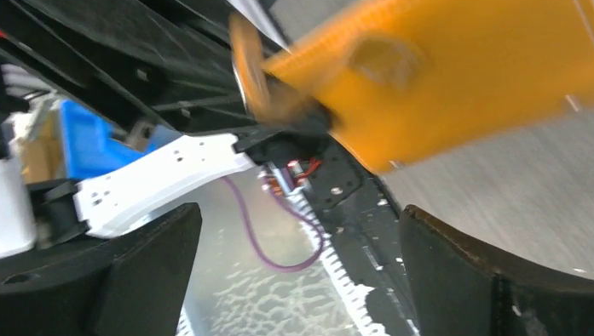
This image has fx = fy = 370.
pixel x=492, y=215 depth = 38.2 centimetres
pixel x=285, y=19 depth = 56.1 centimetres
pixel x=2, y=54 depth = 12.9 centimetres
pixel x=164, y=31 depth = 12.8 centimetres
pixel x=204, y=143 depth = 40.5 centimetres
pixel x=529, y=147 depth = 36.2 centimetres
